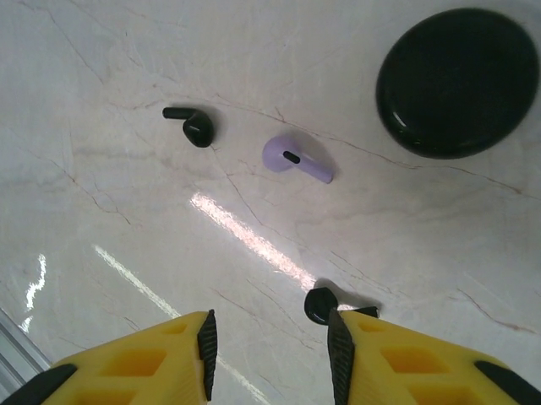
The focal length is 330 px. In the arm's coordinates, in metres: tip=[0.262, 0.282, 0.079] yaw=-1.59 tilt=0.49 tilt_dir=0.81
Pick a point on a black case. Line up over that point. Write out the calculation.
Black case: at (456, 80)
Spot straight below the gripper: (324, 259)
Gap right in the picture ≈ 0.048 m
Gap up in the picture ≈ 0.072 m
Picture right, in the arm's axes = (cos(yaw), sin(yaw)) = (cos(-1.59), sin(-1.59)) = (-0.019, -1.000)
Picture up, in the arm's axes = (-sin(yaw), cos(yaw)) = (1.000, -0.019)
Move = gap right × picture right + gap up × picture up = 0.048 × (-0.019, -1.000) + 0.072 × (1.000, -0.019) = (0.071, -0.049) m
Goal = tip + move = (0.262, 0.282) + (0.071, -0.049) = (0.333, 0.233) m
Distance to move = √(0.071² + (-0.049)²) = 0.086 m
Lined up before the move (within 0.02 m)? 0.086 ≥ 0.02, so no
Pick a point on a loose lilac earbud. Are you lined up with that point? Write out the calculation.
Loose lilac earbud: at (297, 159)
Spot straight below the gripper: (324, 259)
Gap right in the picture ≈ -0.008 m
Gap up in the picture ≈ 0.047 m
Picture right, in the arm's axes = (cos(yaw), sin(yaw)) = (cos(-1.59), sin(-1.59)) = (-0.019, -1.000)
Picture up, in the arm's axes = (-sin(yaw), cos(yaw)) = (1.000, -0.019)
Move = gap right × picture right + gap up × picture up = -0.008 × (-0.019, -1.000) + 0.047 × (1.000, -0.019) = (0.047, 0.007) m
Goal = tip + move = (0.262, 0.282) + (0.047, 0.007) = (0.309, 0.289) m
Distance to move = √(0.047² + 0.007²) = 0.048 m
Lined up (within 0.02 m)? 0.048 ≥ 0.02, so no
